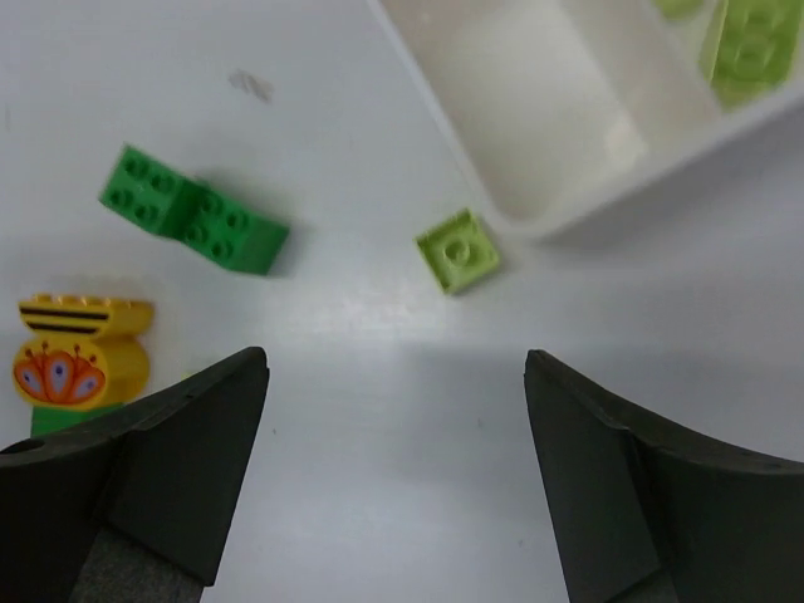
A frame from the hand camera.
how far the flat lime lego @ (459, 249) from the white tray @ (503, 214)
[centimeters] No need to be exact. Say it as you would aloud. Three centimetres.
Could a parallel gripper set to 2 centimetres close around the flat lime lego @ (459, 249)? No.
